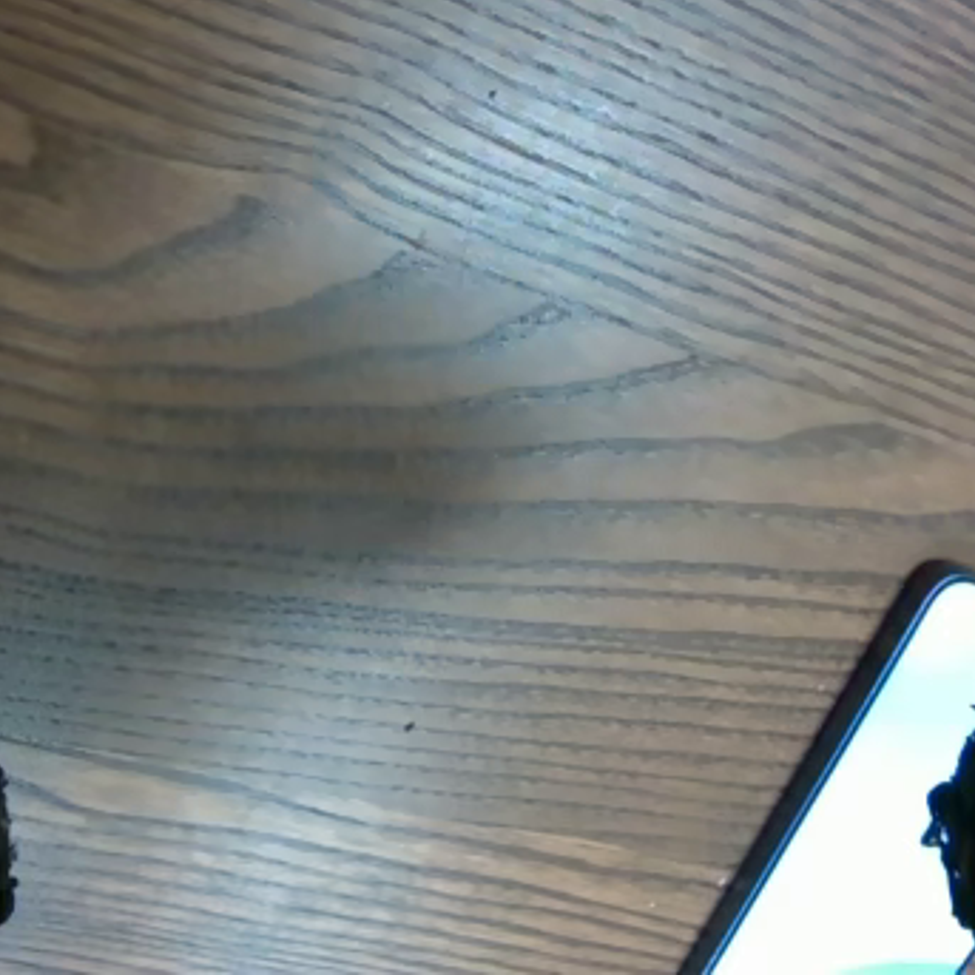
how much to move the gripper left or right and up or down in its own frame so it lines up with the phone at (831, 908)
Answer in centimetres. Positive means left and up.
(-9.9, -13.6)
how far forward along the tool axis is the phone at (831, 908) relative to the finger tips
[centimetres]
9.3
